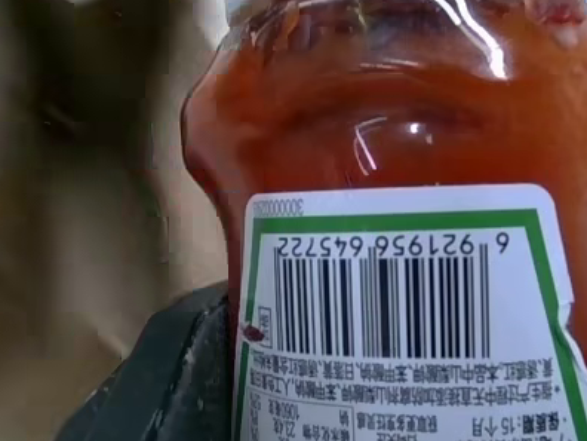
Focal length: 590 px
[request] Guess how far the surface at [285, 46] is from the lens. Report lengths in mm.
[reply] Roughly 70 mm from the viewpoint.
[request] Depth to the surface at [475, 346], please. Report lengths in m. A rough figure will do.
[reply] Close to 0.06 m.
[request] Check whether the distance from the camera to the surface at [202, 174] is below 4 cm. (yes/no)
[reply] No
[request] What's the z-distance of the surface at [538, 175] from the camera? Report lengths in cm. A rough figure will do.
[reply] It's roughly 6 cm from the lens.
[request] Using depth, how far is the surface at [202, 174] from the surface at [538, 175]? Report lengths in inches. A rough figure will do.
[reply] Best guess: 2 in.
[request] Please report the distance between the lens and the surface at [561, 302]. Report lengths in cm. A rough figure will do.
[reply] The depth is 6 cm.
